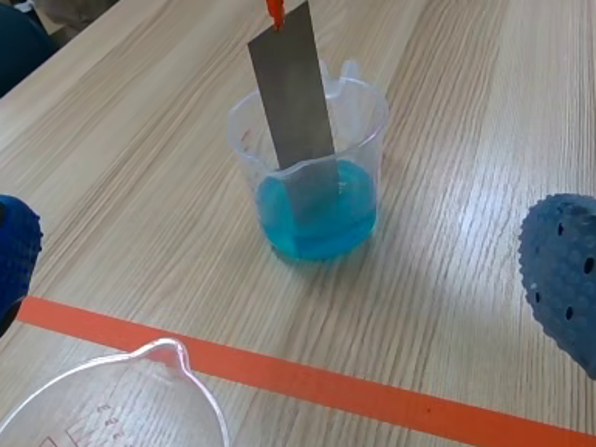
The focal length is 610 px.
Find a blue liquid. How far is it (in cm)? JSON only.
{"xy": [332, 223], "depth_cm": 35.6}
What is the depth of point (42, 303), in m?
0.399
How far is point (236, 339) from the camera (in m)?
0.345
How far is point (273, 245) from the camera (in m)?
0.396
